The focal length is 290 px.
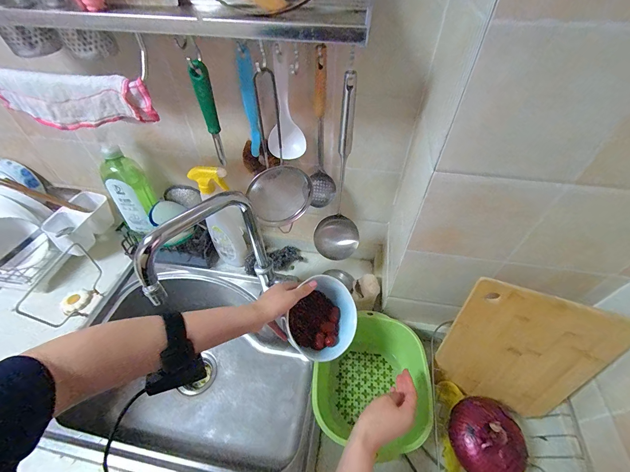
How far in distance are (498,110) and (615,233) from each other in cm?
25.3

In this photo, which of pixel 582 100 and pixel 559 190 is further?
pixel 559 190

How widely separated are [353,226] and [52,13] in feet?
1.802

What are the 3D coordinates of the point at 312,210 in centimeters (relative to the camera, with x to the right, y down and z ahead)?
(-0.8, -6.9, 77.9)

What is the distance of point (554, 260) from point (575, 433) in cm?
30.1

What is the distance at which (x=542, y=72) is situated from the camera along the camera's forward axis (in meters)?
0.259

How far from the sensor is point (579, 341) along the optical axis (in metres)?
0.418

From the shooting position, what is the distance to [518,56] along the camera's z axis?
252mm

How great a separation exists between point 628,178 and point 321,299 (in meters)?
0.443

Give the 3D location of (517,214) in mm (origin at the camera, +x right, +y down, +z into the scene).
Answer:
(263, -27, 374)

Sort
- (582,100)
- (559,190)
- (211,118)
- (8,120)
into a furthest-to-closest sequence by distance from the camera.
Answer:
(8,120) > (211,118) > (559,190) > (582,100)

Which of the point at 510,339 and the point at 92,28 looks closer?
the point at 92,28

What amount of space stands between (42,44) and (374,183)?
602mm

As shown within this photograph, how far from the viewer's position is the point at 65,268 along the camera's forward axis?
758mm

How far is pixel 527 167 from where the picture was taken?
323mm

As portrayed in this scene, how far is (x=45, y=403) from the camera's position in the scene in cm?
25.9

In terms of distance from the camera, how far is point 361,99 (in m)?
0.490

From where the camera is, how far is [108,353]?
293mm

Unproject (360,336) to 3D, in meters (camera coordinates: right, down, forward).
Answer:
(0.100, 0.219, 0.625)

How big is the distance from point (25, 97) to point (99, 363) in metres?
0.430

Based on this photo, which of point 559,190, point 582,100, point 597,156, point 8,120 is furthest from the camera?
point 8,120

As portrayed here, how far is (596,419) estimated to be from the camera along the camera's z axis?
1.475 ft

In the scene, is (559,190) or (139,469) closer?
(559,190)
